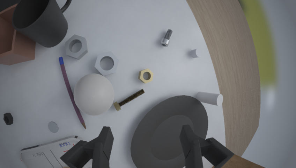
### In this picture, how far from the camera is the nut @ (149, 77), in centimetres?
23.1

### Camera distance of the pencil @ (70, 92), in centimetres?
17.7

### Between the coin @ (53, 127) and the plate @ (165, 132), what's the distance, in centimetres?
25.0

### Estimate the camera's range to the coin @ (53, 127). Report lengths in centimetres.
16.6

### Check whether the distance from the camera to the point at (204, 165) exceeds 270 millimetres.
yes

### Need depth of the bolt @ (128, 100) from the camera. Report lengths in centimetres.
21.4

